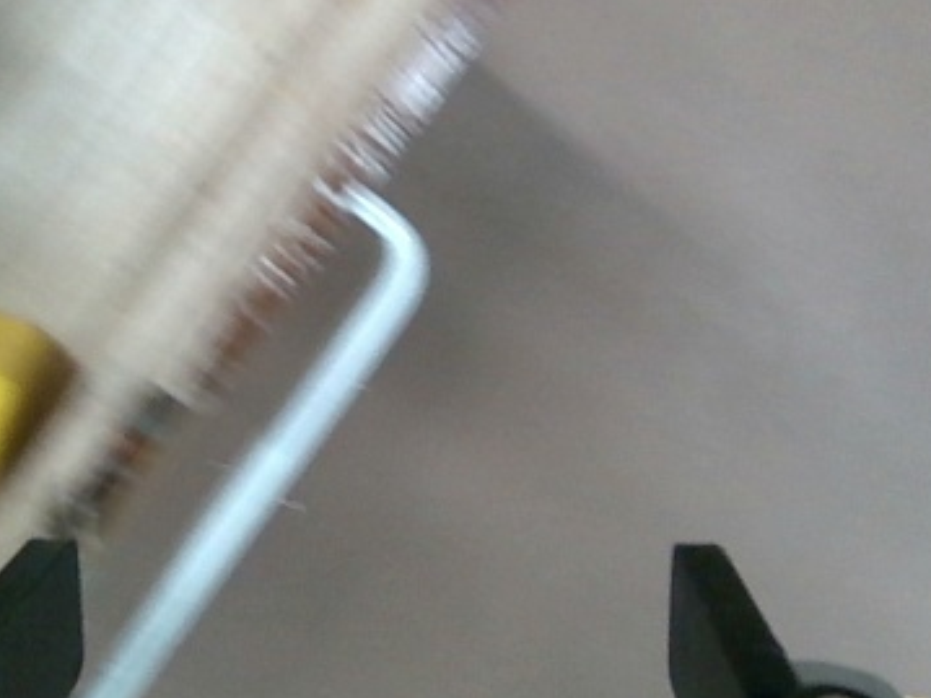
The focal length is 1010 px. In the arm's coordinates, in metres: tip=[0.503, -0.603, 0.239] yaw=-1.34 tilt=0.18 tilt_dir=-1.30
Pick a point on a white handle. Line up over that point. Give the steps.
White handle: at (374, 323)
Spot straight below the gripper: (302, 323)
Gap right in the picture ≈ 0.029 m
Gap up in the picture ≈ -0.002 m
Picture right, in the arm's axes = (cos(yaw), sin(yaw)) = (cos(-1.34), sin(-1.34)) = (0.229, -0.973)
Picture up, in the arm's axes = (-sin(yaw), cos(yaw)) = (0.973, 0.229)
Move = gap right × picture right + gap up × picture up = 0.029 × (0.229, -0.973) + (-0.002) × (0.973, 0.229) = (0.005, -0.029) m
Target = tip + move = (0.503, -0.603) + (0.005, -0.029) = (0.508, -0.632) m
Length of the move = √(0.005² + (-0.029)²) = 0.029 m
Lined up before the move (within 0.02 m)? 0.029 ≥ 0.02, so no
